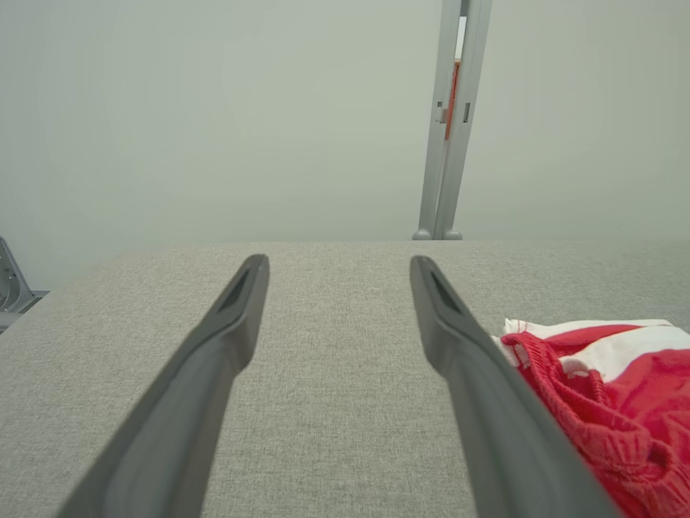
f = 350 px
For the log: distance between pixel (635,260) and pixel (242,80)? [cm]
My estimate is 65.0 cm.
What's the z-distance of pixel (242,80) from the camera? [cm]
Roughly 61.5 cm.
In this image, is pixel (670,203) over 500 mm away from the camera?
yes
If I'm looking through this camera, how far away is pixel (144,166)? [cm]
Close to 69.1 cm.
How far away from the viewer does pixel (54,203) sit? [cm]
Approximately 72.8 cm.
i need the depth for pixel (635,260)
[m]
Close to 0.419 m.
